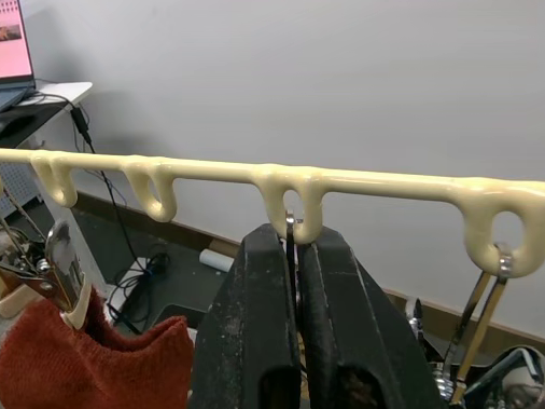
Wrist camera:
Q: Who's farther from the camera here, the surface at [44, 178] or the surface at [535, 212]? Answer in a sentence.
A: I'd go with the surface at [44, 178].
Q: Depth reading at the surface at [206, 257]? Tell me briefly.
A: 120.3 centimeters from the camera.
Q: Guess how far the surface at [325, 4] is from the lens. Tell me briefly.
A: Somewhere near 71.4 centimeters.
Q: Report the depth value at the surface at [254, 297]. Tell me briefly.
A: Somewhere near 6.9 centimeters.
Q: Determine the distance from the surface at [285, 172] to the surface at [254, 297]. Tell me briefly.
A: Around 3.1 centimeters, point to point.
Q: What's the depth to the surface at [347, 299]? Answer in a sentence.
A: It's about 7.0 centimeters away.
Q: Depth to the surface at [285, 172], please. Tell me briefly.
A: About 9.0 centimeters.
